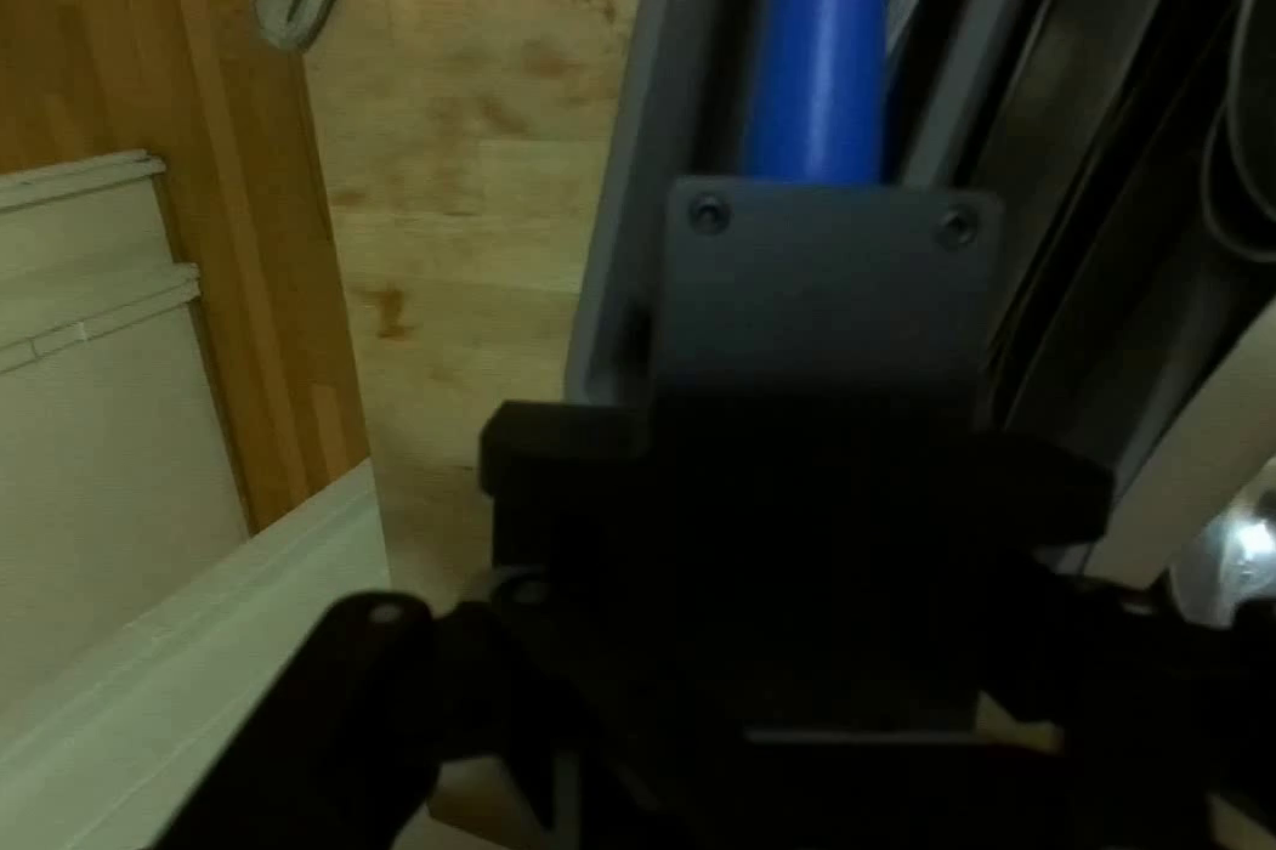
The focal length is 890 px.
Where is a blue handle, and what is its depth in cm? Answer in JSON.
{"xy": [814, 123], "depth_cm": 14.1}
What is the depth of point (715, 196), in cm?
12.8
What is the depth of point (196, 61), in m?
1.407
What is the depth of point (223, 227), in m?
1.529
